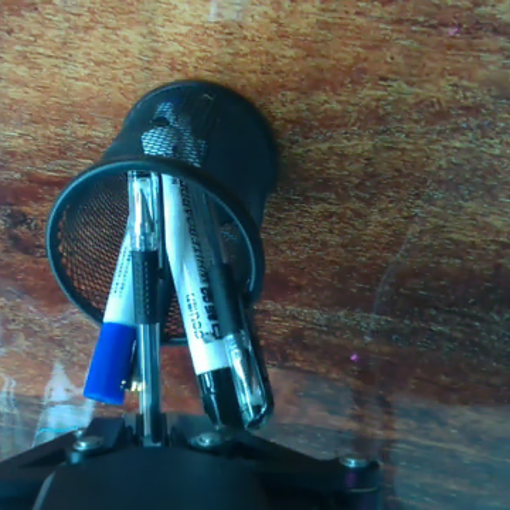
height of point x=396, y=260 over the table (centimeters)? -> 0.0 cm
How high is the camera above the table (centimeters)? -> 30.0 cm
